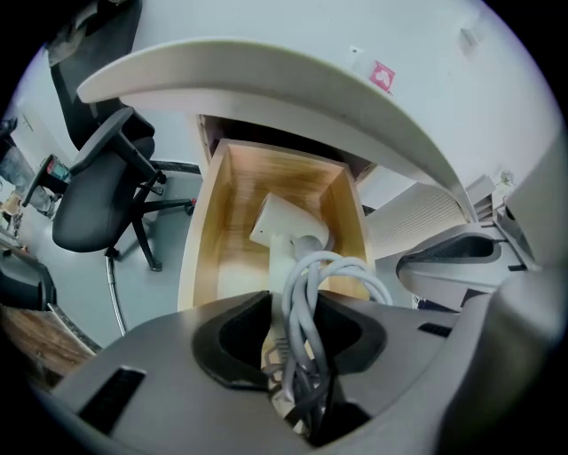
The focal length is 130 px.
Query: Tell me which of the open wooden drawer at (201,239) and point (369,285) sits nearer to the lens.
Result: point (369,285)
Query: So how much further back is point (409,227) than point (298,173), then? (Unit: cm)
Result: 26.9 centimetres
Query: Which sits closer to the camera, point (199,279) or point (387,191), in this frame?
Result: point (199,279)
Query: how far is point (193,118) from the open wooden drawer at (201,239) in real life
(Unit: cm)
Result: 13.0 centimetres
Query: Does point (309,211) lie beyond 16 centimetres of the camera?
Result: yes
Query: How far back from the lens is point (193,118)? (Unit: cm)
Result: 10.4 centimetres
